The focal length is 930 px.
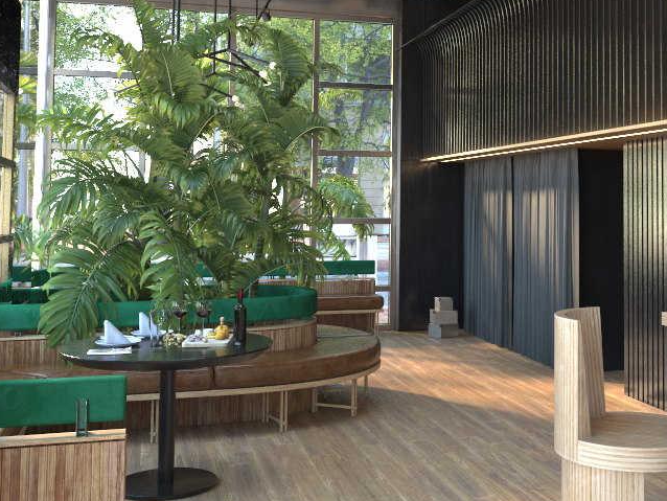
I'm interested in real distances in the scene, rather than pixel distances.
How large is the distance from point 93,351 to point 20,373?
1.39 metres

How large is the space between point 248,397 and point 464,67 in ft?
14.9

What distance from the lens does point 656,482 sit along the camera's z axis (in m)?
5.03

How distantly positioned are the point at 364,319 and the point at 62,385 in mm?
7574

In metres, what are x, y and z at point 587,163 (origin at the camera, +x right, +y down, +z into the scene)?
(2.30, -0.78, 8.23)

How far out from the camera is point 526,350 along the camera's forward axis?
9.27m

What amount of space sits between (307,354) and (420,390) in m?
1.44

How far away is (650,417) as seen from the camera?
343 cm

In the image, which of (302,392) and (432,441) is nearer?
(432,441)

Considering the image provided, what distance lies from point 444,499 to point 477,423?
66.2 inches

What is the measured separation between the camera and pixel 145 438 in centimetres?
633

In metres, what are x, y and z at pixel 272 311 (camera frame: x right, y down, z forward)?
(-0.42, 0.42, 6.78)

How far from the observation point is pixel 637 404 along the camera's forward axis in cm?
697

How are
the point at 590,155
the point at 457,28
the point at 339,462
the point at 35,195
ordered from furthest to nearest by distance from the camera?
the point at 35,195
the point at 457,28
the point at 590,155
the point at 339,462

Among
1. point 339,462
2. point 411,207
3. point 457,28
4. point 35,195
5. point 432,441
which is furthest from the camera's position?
point 411,207

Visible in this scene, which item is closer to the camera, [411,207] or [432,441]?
[432,441]

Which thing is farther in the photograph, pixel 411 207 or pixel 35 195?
pixel 411 207

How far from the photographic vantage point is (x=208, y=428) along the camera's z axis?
657cm

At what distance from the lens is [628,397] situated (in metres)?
7.20

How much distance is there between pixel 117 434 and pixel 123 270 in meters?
3.13

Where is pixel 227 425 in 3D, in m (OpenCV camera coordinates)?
(-0.70, 1.17, 6.65)

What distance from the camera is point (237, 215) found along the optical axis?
6.70 metres

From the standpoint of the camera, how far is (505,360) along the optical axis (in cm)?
904
